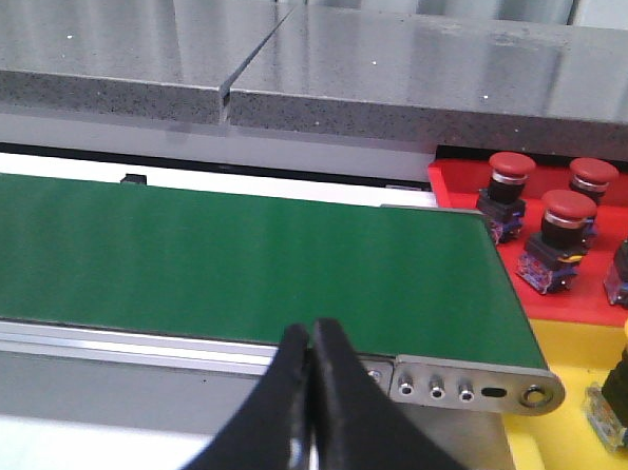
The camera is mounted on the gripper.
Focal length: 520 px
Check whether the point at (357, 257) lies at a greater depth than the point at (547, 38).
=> No.
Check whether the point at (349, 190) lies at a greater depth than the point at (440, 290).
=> Yes.
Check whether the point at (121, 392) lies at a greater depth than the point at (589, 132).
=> No.
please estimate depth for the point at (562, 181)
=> 54.3 cm.
